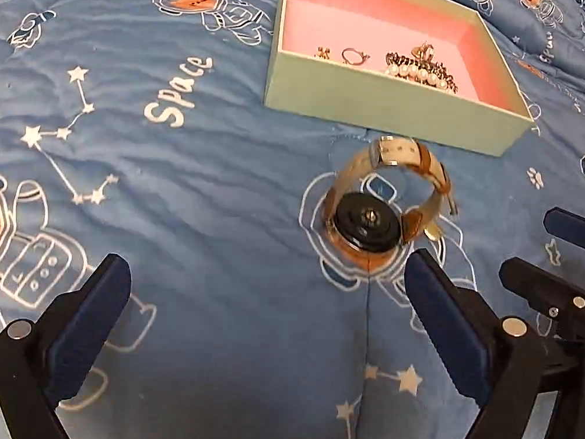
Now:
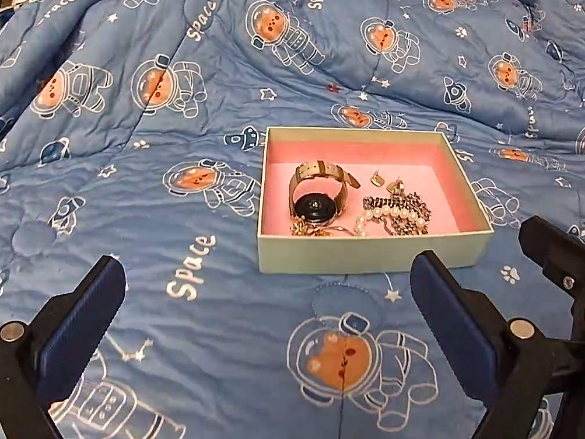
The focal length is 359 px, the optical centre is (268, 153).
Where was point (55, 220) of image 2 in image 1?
[16, 36]
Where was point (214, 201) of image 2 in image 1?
[214, 24]
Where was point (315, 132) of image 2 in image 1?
out of view
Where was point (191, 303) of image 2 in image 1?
[175, 130]
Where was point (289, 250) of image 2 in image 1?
[312, 78]
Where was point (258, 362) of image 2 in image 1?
[262, 218]
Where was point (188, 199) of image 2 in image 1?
[181, 19]
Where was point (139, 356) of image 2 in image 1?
[96, 197]
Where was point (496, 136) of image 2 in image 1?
[510, 47]
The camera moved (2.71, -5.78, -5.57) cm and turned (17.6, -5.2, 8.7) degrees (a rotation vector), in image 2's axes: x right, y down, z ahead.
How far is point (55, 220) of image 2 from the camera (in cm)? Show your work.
Match in image 1: (16, 36)
Lens distortion: too large to triangulate
Depth by eye ≈ 30.9 cm
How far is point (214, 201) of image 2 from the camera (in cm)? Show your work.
Match in image 1: (214, 24)
Lens distortion: too large to triangulate
Depth by eye ≈ 35.8 cm
